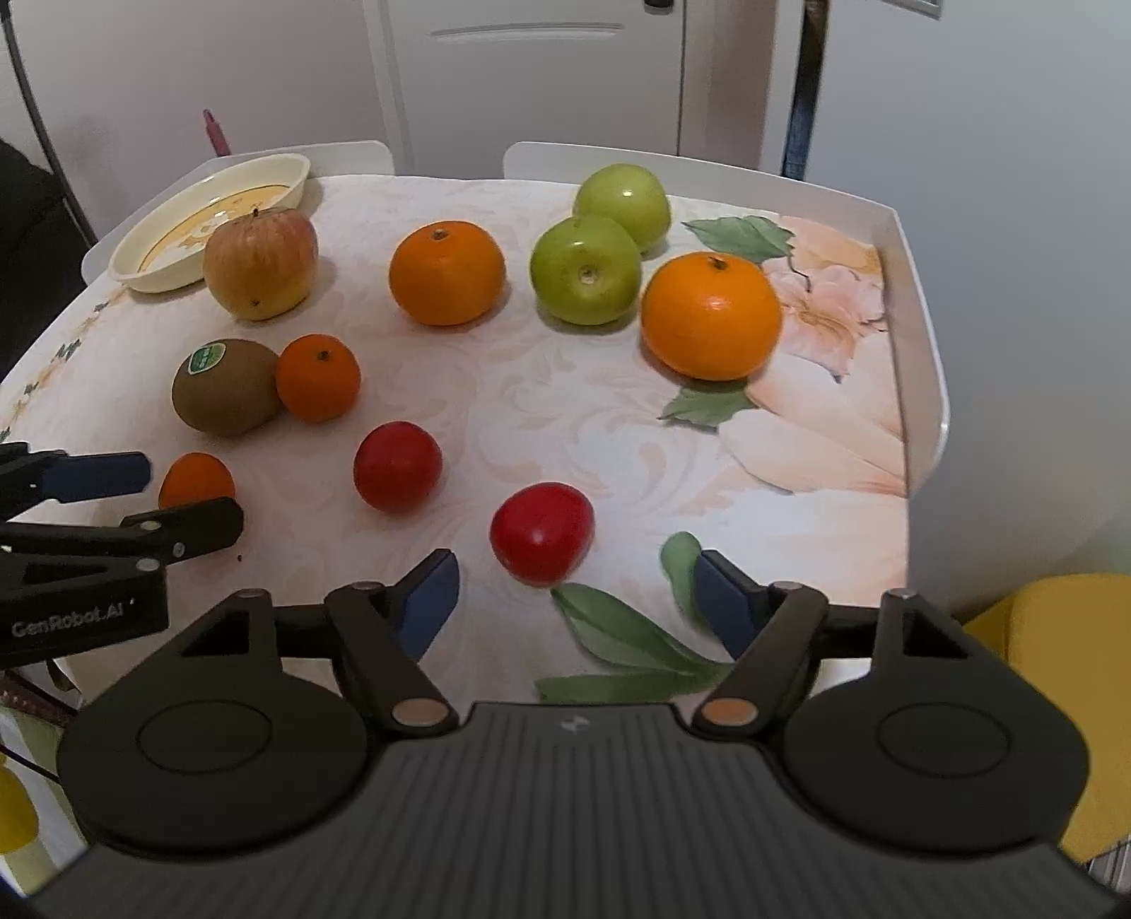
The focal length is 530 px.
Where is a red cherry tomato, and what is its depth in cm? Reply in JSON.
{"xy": [543, 522], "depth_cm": 16.0}
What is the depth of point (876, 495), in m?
0.181
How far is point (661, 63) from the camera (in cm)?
93.3
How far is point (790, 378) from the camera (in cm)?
22.6
